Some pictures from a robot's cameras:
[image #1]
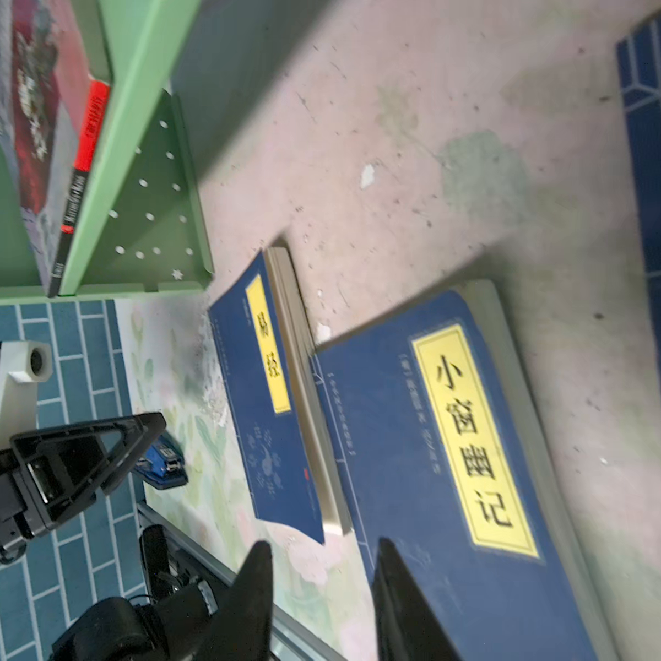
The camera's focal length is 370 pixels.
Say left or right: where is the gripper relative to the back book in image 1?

right

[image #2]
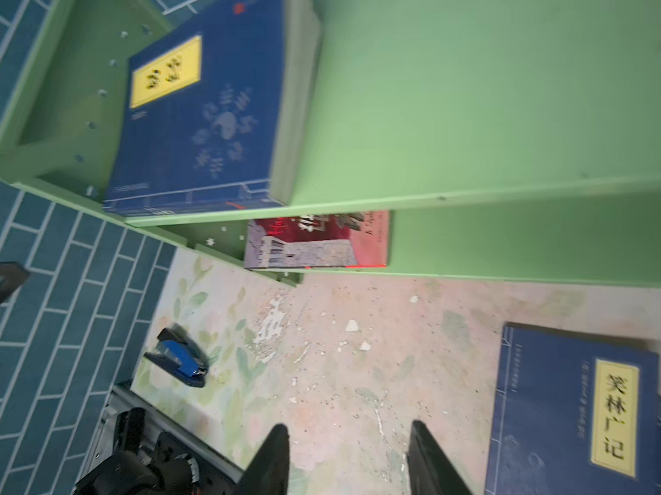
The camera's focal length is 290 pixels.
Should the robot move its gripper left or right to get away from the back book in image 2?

left

